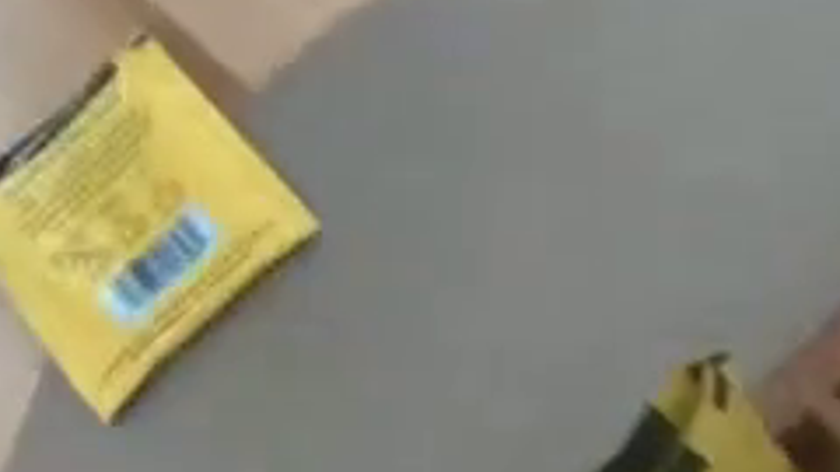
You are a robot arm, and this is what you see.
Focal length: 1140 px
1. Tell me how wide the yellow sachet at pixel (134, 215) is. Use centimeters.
6.5
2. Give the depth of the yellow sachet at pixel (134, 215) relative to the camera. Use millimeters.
259
